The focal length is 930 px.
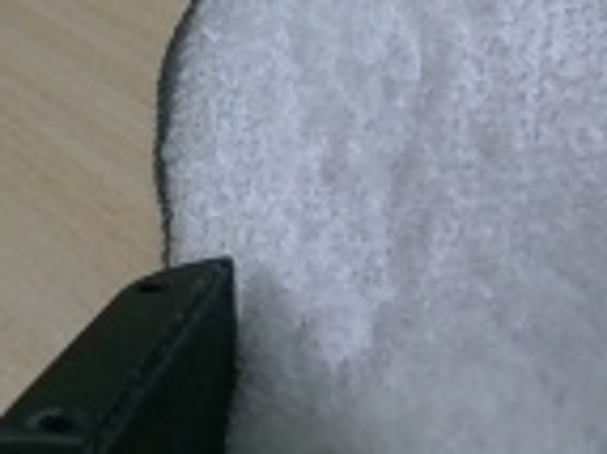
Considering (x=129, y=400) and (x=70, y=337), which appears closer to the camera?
(x=129, y=400)

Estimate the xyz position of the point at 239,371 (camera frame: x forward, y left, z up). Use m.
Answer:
(0.094, 0.006, -0.015)

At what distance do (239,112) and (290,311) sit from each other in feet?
0.078

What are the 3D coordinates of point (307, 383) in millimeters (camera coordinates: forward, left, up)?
(91, -1, -15)

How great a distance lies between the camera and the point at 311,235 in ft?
0.314

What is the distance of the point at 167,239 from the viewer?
10.4 centimetres

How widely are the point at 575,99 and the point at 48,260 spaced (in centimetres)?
8.0

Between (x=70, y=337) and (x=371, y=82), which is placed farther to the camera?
(x=70, y=337)

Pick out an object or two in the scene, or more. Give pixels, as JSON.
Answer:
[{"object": "insole", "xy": [566, 210]}]

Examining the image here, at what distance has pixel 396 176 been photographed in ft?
0.307

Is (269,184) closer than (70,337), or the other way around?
(269,184)

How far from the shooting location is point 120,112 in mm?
142

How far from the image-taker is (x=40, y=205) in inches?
5.50

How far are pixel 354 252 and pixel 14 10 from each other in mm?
87

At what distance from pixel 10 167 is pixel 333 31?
63mm

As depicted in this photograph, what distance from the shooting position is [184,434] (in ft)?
0.269

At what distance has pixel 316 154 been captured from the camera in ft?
0.322

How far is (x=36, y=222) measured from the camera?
0.139m
